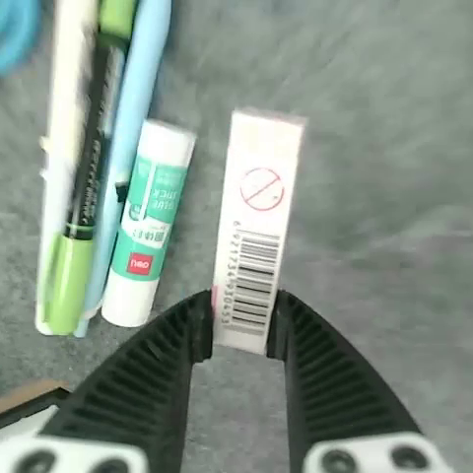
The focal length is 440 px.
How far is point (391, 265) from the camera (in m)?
0.202
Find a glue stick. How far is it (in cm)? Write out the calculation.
Pixel: (148, 222)
Opposite edges: (124, 325), (171, 125)
Span in pixels = sqrt((171 - 124)^2 + (325 - 125)^2) = 205 px
Real span ≈ 8.6 cm
Depth = focal length * real span / span in pixels = 440 * 8.6 / 205 = 18.5 cm
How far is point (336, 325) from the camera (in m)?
0.209
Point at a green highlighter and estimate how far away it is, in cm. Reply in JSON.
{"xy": [82, 197], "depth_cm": 17.3}
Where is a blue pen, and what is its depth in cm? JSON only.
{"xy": [141, 89], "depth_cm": 16.9}
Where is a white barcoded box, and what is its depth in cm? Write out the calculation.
Pixel: (256, 237)
Opposite edges: (218, 226), (285, 237)
Span in pixels = sqrt((285 - 218)^2 + (237 - 226)^2) = 68 px
Real span ≈ 1.8 cm
Depth = focal length * real span / span in pixels = 440 * 1.8 / 68 = 11.6 cm
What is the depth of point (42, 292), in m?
0.182
